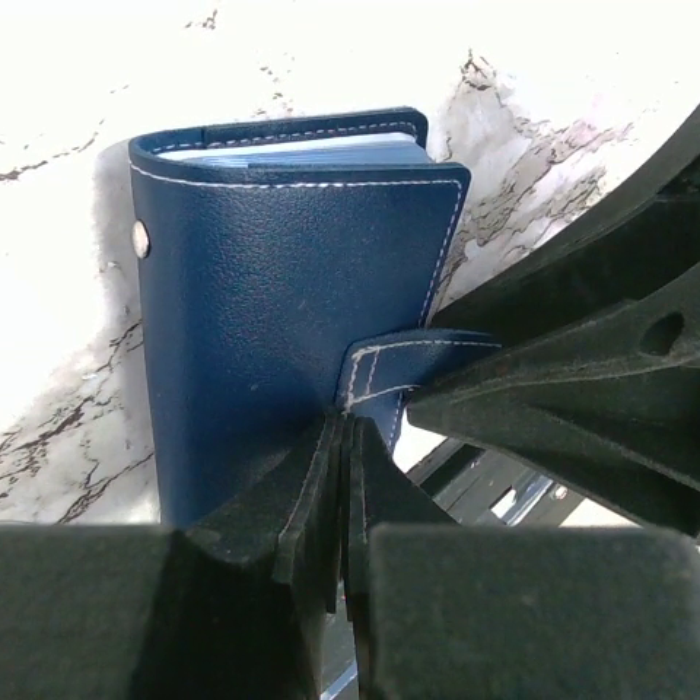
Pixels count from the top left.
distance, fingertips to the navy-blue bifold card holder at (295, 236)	6 cm
